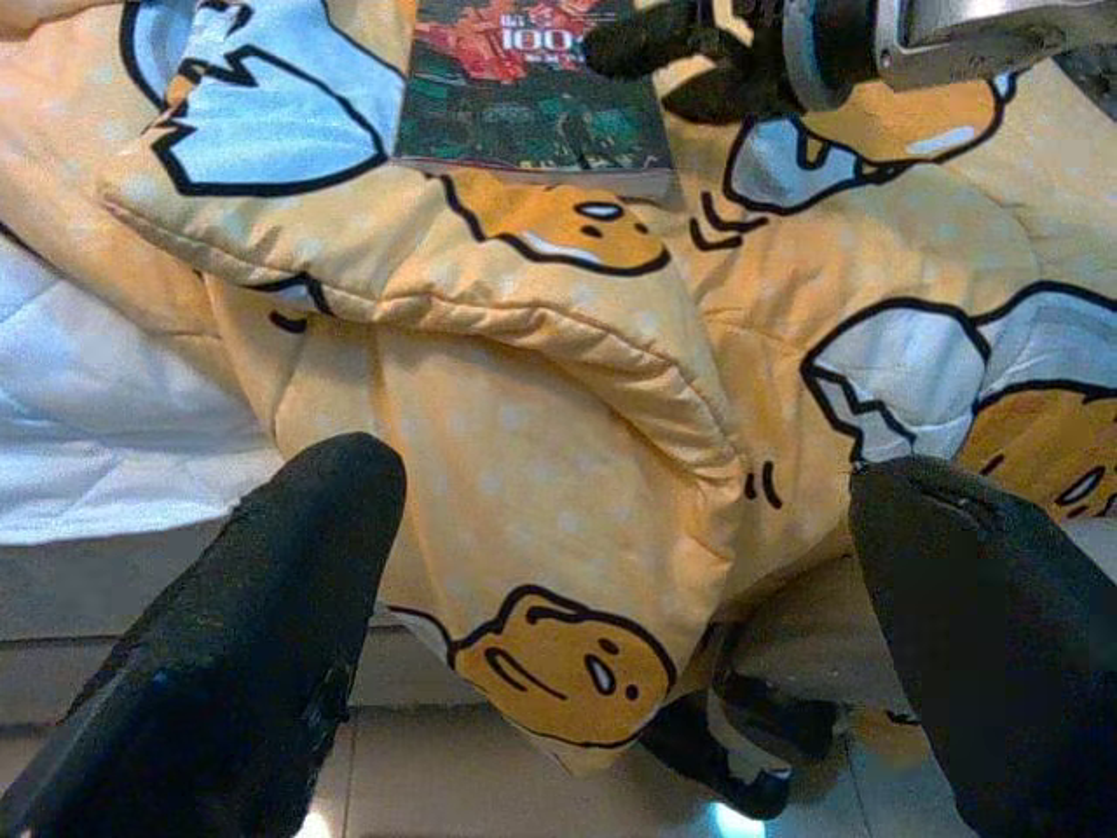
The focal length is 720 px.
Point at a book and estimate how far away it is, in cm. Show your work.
Position in the image: (507, 100)
Edges: (408, 71), (656, 102)
Apparent size = sqrt((656 - 408)^2 + (102 - 71)^2) = 250 px
Real size ≈ 13.9 cm
Distance = focal length * real size / apparent size = 720 * 13.9 / 250 = 40.0 cm
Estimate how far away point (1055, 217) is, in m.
0.400
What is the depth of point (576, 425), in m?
0.336
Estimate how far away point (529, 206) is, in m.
0.330
